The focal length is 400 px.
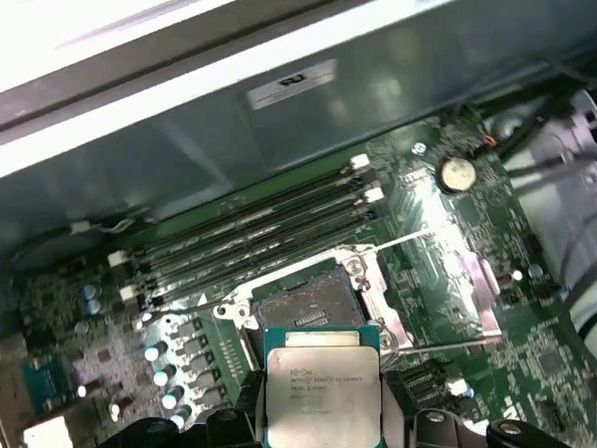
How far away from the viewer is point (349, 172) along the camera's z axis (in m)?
0.236

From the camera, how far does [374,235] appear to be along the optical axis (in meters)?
0.239

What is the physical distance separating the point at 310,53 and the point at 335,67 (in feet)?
0.136

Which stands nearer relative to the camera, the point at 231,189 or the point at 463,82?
the point at 463,82

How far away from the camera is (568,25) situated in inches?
7.24

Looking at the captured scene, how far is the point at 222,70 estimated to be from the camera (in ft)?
0.304

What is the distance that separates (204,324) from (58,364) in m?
0.090

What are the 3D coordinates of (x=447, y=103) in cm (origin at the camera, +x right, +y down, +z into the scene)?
(8.9, -7.2, 23.8)

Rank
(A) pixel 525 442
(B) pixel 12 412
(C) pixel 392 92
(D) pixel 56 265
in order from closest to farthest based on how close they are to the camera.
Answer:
1. (A) pixel 525 442
2. (C) pixel 392 92
3. (B) pixel 12 412
4. (D) pixel 56 265

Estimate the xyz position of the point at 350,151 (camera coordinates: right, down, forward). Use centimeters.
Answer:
(3.1, -4.4, 24.2)

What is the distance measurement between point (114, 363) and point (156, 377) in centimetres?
3.0

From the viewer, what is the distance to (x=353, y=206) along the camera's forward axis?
0.235 meters

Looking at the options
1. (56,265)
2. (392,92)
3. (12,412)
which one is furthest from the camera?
(56,265)

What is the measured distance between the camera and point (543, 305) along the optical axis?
0.767 feet

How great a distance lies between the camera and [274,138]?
180 millimetres

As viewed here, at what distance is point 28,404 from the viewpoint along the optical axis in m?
0.217

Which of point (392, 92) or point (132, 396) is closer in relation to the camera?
point (392, 92)

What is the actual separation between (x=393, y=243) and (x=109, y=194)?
0.156 m

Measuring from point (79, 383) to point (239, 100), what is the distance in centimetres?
20.3

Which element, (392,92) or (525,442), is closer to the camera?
(525,442)

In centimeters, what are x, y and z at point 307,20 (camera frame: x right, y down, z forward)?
(0.2, -4.7, 9.3)

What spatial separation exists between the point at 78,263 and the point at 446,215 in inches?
8.84

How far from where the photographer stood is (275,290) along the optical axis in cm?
23.5
